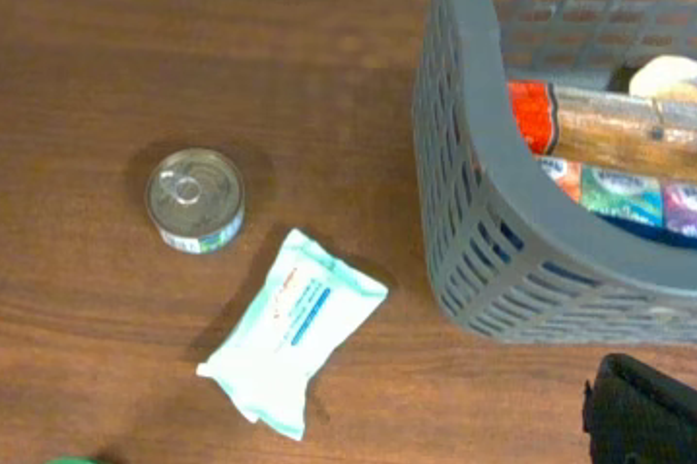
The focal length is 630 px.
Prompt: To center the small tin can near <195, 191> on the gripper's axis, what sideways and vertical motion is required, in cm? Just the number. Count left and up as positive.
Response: +7, -16

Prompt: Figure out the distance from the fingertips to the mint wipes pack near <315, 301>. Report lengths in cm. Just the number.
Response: 36

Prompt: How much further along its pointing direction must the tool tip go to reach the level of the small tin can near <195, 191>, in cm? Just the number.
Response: 36

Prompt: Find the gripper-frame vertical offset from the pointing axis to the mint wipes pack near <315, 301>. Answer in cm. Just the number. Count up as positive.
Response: -21

